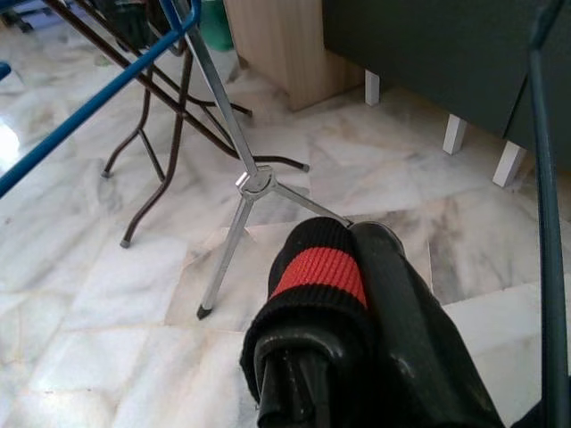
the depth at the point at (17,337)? About 89 cm
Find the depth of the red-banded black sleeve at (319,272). About 6 cm
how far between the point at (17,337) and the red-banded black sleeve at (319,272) About 110 cm
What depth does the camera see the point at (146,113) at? About 121 cm
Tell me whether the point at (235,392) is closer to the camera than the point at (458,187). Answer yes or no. Yes
